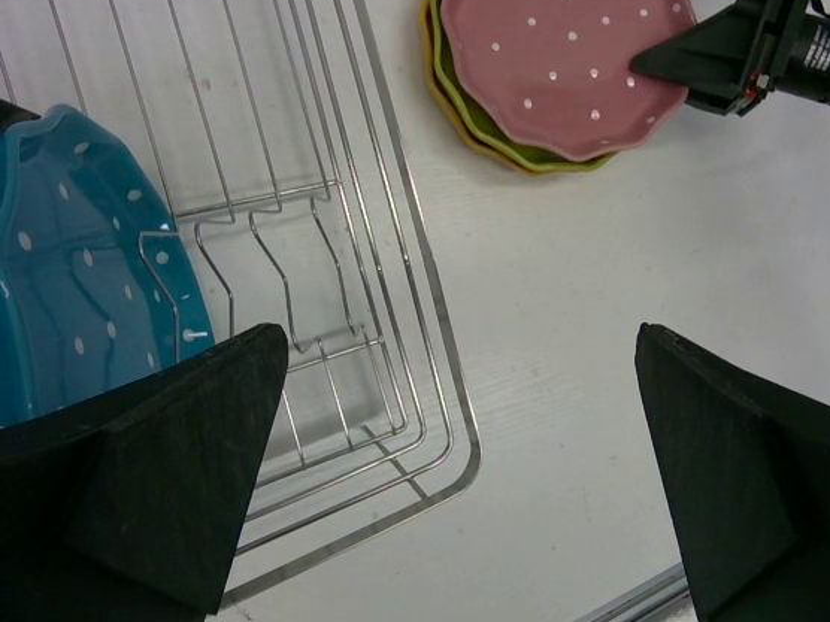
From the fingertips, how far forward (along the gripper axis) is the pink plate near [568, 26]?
~0.329 meters
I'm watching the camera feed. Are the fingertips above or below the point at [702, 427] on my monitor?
above
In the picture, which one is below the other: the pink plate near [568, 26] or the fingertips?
the fingertips
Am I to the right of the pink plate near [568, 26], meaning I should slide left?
no
